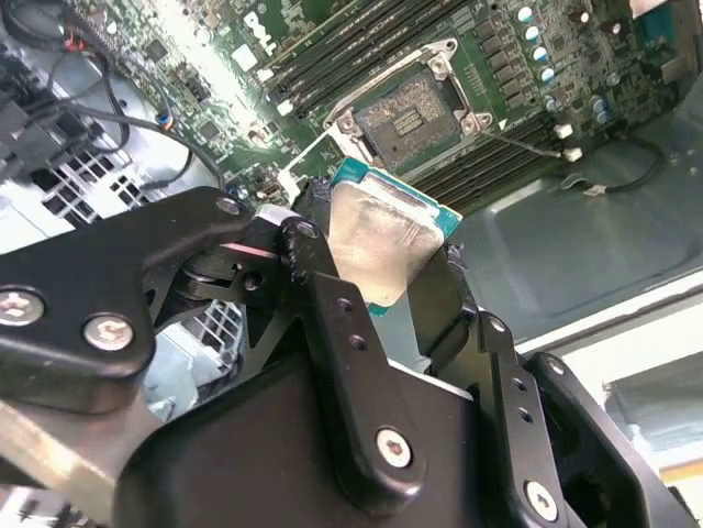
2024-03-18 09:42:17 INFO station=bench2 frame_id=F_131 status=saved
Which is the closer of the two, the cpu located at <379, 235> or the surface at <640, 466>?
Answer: surface at <640, 466>
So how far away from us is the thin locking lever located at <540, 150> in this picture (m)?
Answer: 0.311
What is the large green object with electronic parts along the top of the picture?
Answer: A computer motherboard
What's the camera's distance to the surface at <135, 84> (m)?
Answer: 0.294
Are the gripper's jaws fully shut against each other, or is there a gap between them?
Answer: There is a gap between the jaws, with an object between them.
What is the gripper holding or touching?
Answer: A CPU with a metal top
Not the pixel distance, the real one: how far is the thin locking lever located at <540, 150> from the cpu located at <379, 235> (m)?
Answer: 0.221
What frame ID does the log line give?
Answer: The frame ID in the log line is F_131.
